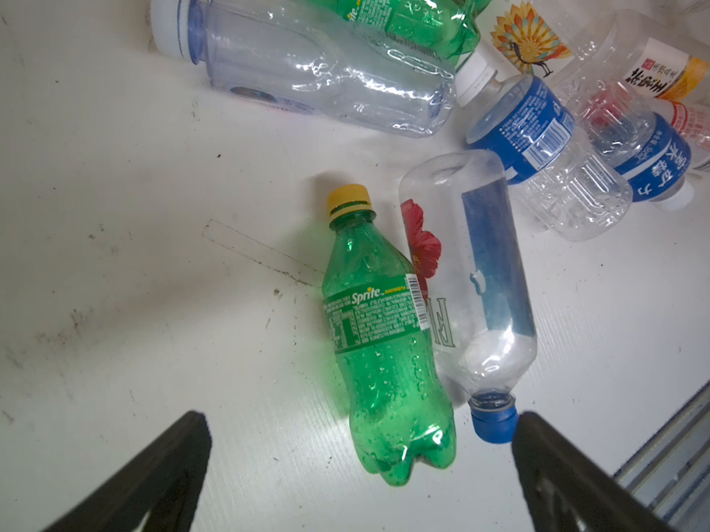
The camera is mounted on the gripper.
Projected onto the approach axis, the distance from the fingertips to the green plastic bottle comes to 6.6 cm.
The side-to-side move that centers the gripper on the green plastic bottle is 1.2 cm right.
